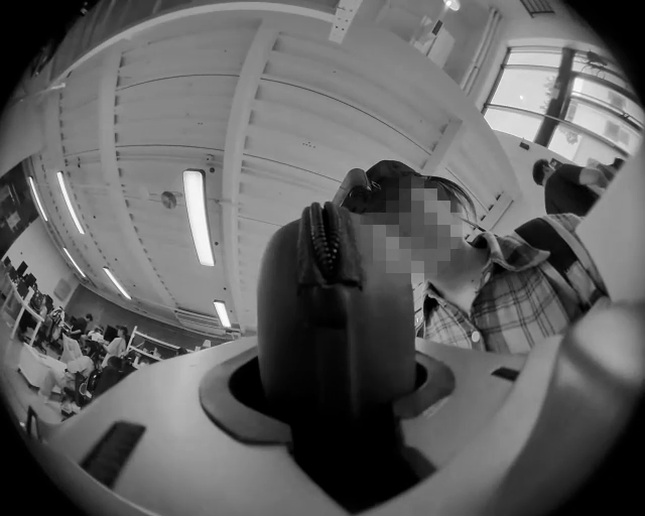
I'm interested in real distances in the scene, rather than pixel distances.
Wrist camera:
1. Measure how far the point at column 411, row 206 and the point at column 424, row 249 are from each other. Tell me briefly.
Estimated: 7.5 centimetres.
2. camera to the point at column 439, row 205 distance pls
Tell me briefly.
Somewhere near 21.4 centimetres.
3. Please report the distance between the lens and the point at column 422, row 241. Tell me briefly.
The point at column 422, row 241 sits about 22.4 centimetres away.
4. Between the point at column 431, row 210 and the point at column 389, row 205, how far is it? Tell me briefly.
roughly 7.3 centimetres
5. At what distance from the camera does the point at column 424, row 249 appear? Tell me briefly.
That's 22.7 centimetres.
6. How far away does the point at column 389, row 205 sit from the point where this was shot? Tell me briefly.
It's 22.3 centimetres away.
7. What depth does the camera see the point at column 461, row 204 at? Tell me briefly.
Somewhere near 21.7 centimetres.
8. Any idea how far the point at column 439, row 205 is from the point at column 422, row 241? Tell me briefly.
It's about 7.1 centimetres.
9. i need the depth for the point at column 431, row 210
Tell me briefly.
21.3 centimetres from the camera.
